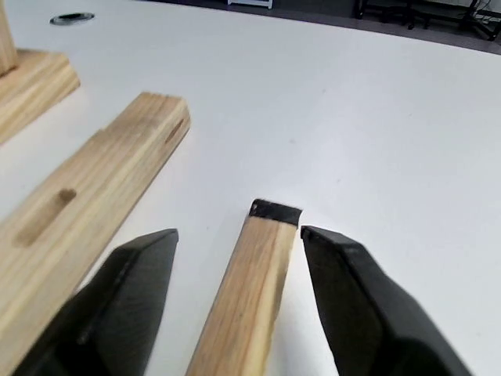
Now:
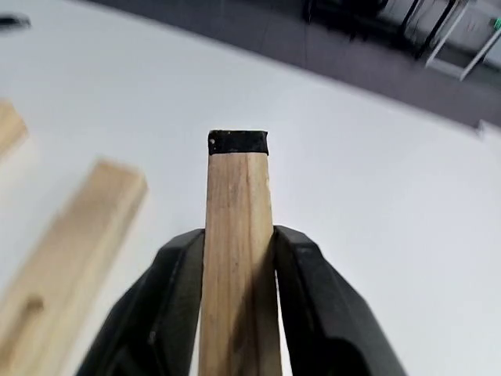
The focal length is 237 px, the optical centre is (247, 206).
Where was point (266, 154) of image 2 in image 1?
moved
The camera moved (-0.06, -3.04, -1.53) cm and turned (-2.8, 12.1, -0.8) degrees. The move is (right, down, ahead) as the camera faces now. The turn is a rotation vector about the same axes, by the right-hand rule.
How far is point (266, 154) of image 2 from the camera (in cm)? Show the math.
Same point in image 1: it moved, so can't triangulate
Estimated depth ≈ 11.4 cm
